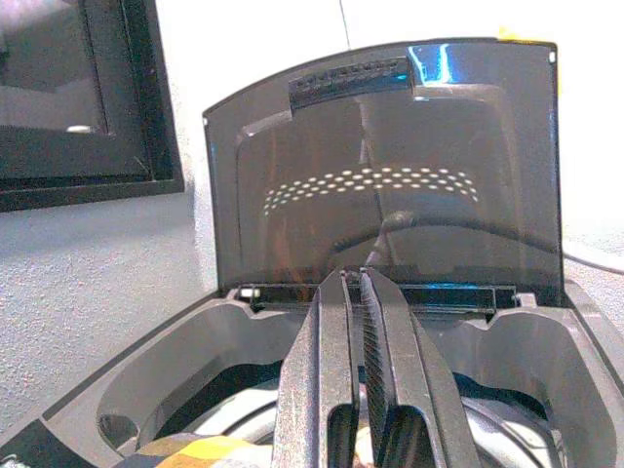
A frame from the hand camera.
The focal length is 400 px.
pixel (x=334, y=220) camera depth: 0.499 meters
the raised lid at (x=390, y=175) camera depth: 0.461 meters
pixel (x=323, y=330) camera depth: 0.080 meters
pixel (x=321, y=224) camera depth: 0.506 meters
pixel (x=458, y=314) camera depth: 0.424 meters
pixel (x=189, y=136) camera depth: 0.712 meters
